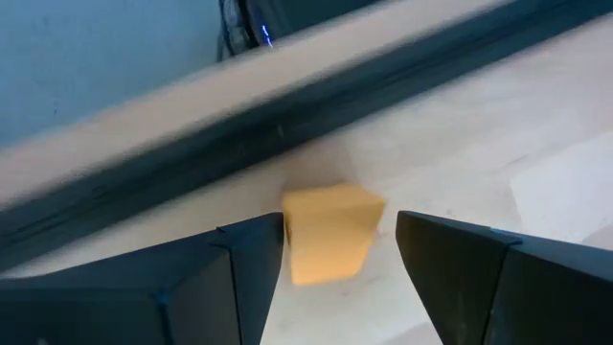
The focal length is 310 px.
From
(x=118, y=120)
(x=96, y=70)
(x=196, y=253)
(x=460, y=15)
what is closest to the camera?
(x=196, y=253)

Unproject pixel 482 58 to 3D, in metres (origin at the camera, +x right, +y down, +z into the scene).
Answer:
(0.078, -0.053, 0.139)

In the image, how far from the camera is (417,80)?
0.13 metres

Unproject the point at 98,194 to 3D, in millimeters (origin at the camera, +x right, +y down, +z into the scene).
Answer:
(-82, 7, 119)

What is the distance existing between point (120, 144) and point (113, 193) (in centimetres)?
2.0

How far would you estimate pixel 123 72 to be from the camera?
2.740 ft

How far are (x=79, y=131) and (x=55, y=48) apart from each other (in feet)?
3.11

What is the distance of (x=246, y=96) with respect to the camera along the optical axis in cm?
12.4

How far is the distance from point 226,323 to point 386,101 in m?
0.11

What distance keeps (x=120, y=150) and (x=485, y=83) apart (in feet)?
0.55

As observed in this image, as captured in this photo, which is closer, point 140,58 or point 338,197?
point 338,197

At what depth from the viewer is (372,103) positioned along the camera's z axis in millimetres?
132

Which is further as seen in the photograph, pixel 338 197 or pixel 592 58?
pixel 592 58

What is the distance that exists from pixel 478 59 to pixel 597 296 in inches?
4.78

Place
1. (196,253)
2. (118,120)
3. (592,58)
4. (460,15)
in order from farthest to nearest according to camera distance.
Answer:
(592,58), (460,15), (118,120), (196,253)

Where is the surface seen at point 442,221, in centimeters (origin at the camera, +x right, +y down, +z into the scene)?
(3.7, 1.3, 8.7)

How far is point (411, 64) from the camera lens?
132 millimetres

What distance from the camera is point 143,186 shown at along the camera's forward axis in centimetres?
12.2

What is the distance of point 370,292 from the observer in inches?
5.99

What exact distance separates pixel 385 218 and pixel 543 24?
0.377 ft

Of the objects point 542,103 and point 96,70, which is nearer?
point 542,103

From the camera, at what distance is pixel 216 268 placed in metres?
0.06

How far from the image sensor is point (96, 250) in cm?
13.3
